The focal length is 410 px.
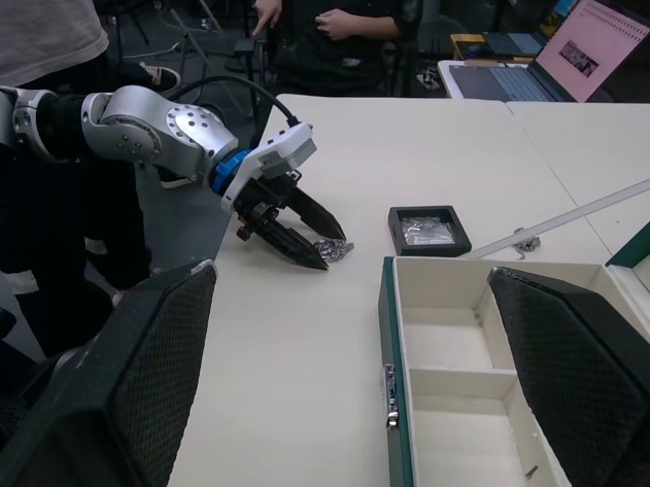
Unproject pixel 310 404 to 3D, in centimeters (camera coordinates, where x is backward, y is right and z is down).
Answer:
(-28.1, -1.0, 11.2)

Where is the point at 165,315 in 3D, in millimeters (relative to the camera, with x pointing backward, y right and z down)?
(-70, -28, 13)

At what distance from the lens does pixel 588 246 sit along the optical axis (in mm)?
391

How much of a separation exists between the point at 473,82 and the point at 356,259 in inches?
37.55

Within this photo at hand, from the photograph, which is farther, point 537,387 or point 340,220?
point 340,220

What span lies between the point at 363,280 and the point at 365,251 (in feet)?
0.12

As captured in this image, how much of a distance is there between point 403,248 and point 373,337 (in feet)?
0.31

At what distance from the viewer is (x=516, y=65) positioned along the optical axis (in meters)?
1.23

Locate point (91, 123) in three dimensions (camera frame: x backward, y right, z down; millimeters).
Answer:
(-339, -198, -102)

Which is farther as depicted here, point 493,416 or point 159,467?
point 493,416

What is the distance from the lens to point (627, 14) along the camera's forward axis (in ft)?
2.97

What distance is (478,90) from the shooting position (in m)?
1.09

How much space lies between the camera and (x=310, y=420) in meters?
0.27

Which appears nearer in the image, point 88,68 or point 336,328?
point 336,328

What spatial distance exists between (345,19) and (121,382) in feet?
4.63

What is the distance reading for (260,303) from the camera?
1.142 ft

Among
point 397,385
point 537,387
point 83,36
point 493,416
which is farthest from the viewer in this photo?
point 83,36

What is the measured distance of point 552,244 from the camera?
394 millimetres

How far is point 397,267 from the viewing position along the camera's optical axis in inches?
12.01

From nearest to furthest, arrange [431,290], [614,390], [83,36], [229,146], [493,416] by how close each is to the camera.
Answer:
[614,390] < [493,416] < [431,290] < [229,146] < [83,36]

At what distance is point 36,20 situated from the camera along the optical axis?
0.60m

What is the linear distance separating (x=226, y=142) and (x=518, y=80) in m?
1.06
